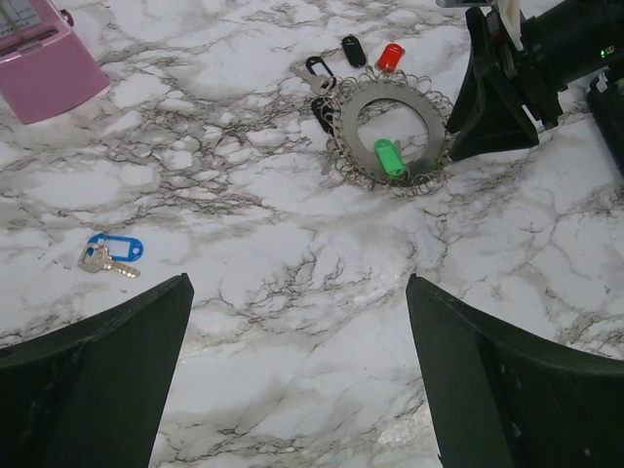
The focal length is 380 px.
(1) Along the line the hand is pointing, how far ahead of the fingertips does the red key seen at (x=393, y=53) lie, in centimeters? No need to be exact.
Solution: about 39 cm
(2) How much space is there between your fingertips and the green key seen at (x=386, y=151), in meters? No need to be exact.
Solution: about 0.30 m
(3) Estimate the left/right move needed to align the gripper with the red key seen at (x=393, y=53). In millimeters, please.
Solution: right by 103 mm
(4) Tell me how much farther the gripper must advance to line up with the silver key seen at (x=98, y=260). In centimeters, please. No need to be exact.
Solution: about 12 cm
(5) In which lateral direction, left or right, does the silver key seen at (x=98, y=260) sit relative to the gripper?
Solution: left
